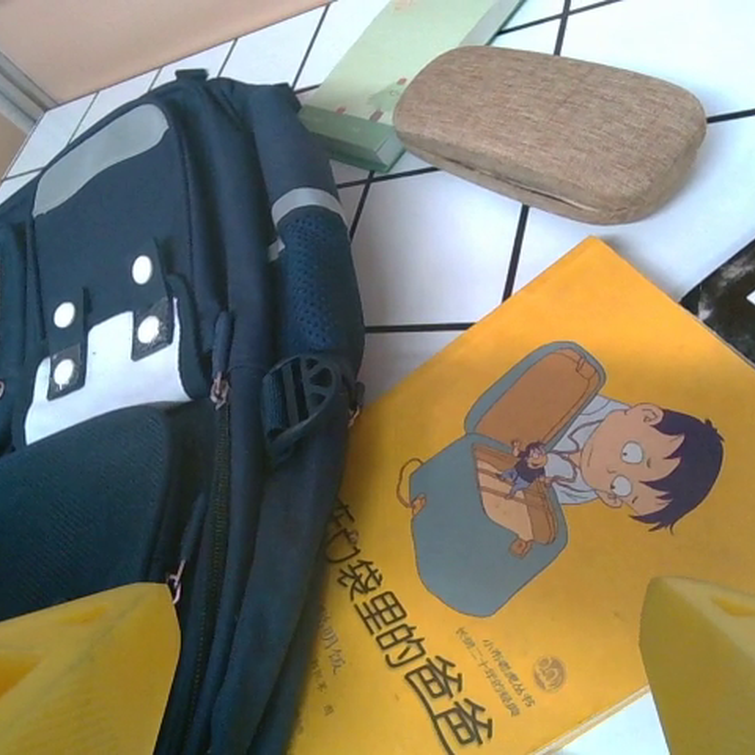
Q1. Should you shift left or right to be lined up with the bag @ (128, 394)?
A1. Left.

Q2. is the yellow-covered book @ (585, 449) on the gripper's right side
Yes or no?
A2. Yes.

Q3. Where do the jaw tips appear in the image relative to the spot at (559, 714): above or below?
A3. Above.

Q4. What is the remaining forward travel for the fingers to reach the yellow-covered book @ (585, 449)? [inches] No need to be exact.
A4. 4 inches.

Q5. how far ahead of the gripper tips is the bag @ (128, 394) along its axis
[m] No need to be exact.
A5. 0.19 meters.

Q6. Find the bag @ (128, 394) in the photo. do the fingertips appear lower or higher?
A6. Lower.

